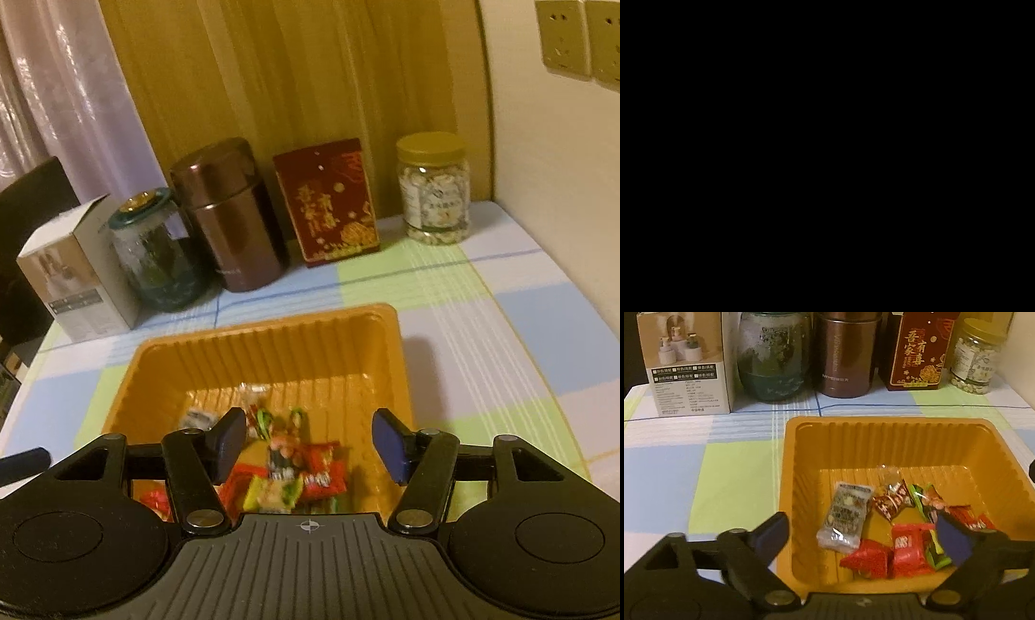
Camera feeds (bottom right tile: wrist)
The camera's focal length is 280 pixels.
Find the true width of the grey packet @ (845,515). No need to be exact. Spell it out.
four centimetres
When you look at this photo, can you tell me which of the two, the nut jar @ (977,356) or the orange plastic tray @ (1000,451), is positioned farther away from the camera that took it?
the nut jar
